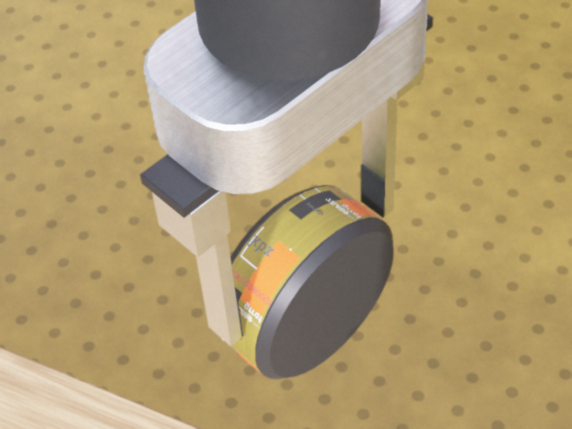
[INFO] the can near (x=307, y=279) to the spot at pixel (x=237, y=206) dist: 1.238 metres
[INFO] farther from camera (the can near (x=307, y=279) vs the spot at pixel (x=174, y=27)): the can near (x=307, y=279)
[INFO] the spot at pixel (x=377, y=423) distance from lens: 1.501 metres
[INFO] depth at the spot at pixel (x=290, y=374): 0.539 metres
